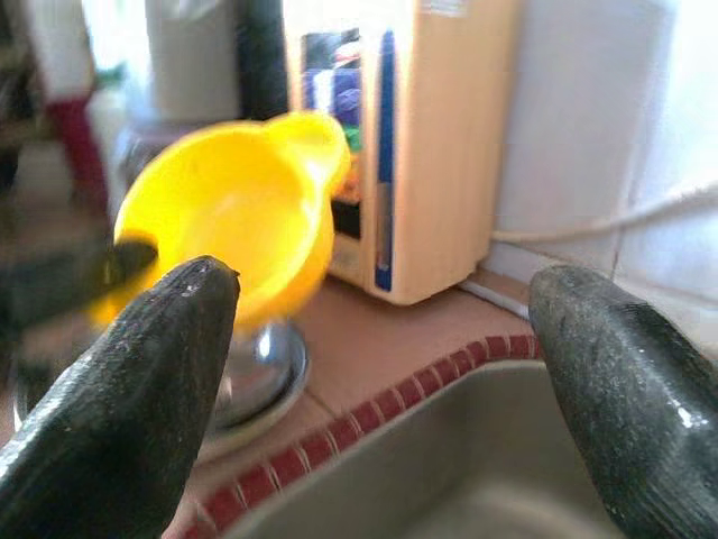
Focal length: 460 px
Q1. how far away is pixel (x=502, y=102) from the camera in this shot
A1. approximately 15.2 inches

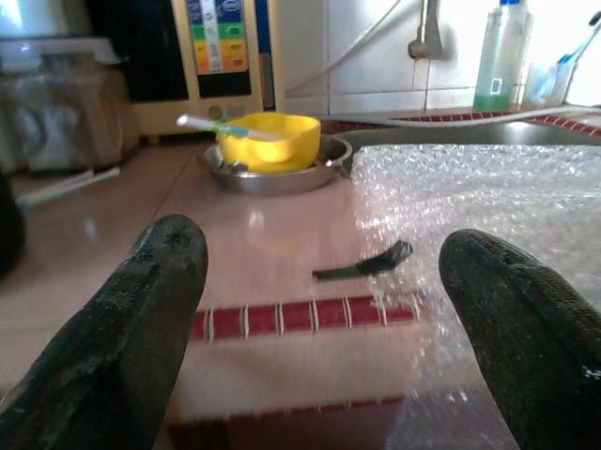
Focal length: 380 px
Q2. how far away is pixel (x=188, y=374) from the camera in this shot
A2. approximately 9.0 inches

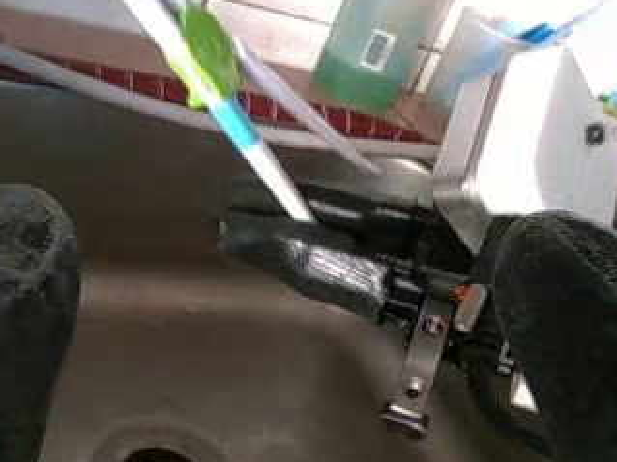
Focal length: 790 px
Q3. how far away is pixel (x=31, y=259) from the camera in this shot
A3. approximately 3.2 inches

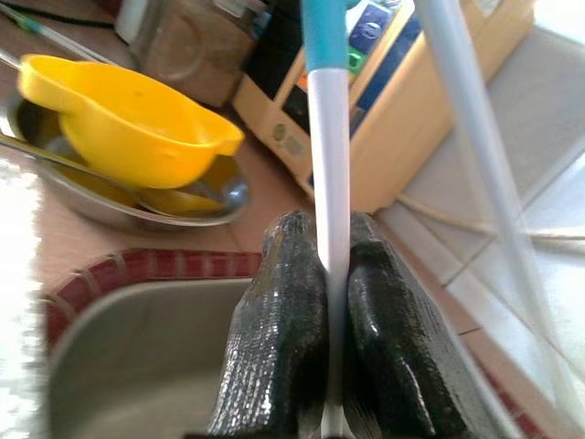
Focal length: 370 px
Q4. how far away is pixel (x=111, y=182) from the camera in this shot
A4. approximately 8.7 inches

